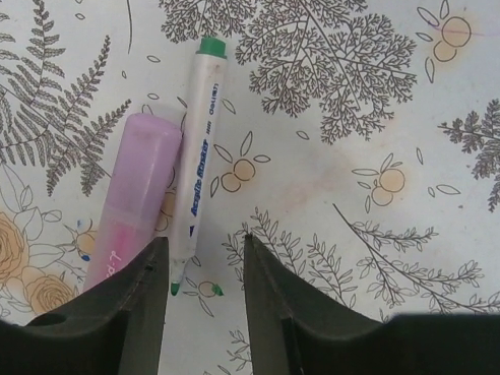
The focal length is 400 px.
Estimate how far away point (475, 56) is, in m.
0.149
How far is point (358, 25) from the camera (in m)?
0.154
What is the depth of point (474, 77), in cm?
15.0
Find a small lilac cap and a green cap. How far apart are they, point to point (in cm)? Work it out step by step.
Small lilac cap: at (149, 144), depth ≈ 16.3 cm
Green cap: at (212, 47), depth ≈ 16.1 cm
Difference in the image plane ≈ 4.7 cm
Depth difference = 16.3 − 16.1 = 0.2 cm
Total distance = √(difference in the image plane² + depth difference²) = √(4.7² + 0.2²) = 4.7 cm
